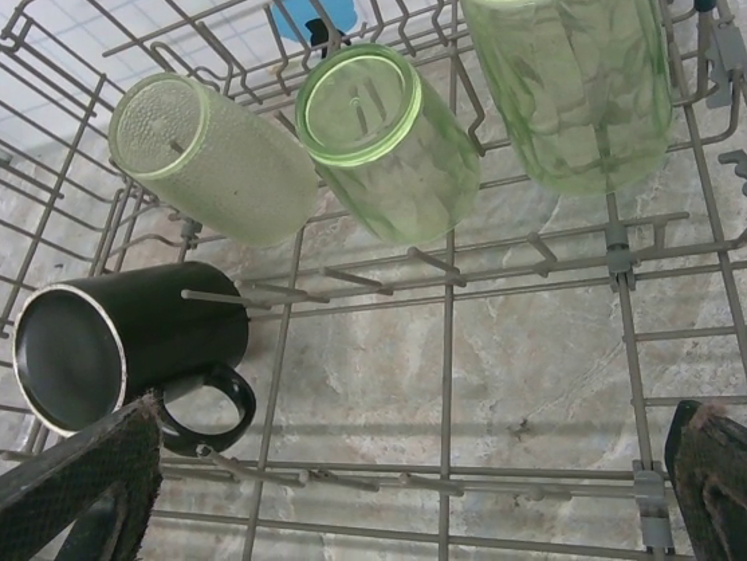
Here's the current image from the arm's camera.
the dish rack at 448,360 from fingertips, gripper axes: 0.9 in right, 4.7 in down and 6.7 in forward
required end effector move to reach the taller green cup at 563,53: 2.1 in right, 2.0 in up and 4.8 in forward
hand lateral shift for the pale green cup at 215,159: 3.9 in left
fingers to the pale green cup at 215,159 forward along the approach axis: 7.3 in
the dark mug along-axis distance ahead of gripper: 5.3 in
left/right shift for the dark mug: 5.6 in left
